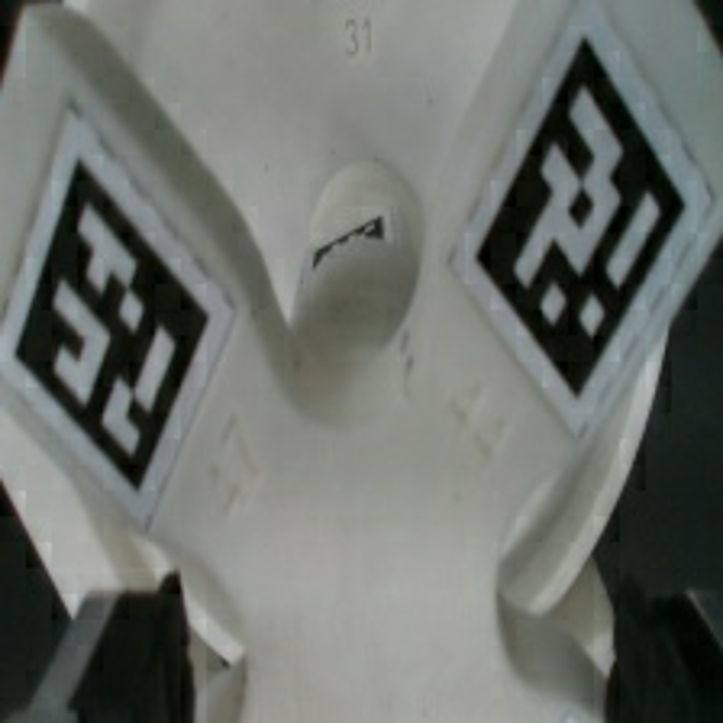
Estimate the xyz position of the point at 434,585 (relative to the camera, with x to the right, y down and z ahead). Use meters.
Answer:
(0.011, 0.021, 0.081)

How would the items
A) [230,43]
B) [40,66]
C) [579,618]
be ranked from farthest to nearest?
[579,618] > [230,43] > [40,66]

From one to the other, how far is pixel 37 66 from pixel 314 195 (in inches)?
4.39

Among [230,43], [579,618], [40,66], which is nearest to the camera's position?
[40,66]

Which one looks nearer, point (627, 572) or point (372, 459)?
point (372, 459)

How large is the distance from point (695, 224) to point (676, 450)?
0.517 ft

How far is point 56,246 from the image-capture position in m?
0.07

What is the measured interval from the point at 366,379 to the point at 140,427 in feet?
0.11

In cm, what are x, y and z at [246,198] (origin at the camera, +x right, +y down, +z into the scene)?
(-4.1, -3.0, 17.4)

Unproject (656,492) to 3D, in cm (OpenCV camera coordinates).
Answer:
(11.7, 3.1, 20.6)

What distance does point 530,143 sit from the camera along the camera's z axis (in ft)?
0.22

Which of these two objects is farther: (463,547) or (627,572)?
(627,572)

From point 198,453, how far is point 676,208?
0.07 metres

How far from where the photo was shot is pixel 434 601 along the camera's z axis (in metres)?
0.08

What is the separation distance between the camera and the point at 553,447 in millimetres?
76

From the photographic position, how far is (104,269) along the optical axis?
71 mm

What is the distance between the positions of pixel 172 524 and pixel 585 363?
6.3 centimetres

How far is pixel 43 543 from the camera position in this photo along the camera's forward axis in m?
0.18

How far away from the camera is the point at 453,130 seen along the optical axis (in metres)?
0.17

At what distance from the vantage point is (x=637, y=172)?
0.07m

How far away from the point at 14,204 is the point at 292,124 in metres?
0.11

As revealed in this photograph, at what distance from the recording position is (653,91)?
0.07 m

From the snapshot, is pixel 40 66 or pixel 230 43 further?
pixel 230 43
